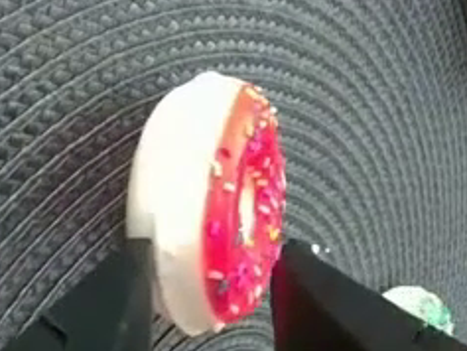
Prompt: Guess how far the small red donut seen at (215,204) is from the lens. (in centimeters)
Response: 10.5 cm.

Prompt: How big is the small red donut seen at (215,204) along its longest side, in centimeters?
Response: 4.7 cm.

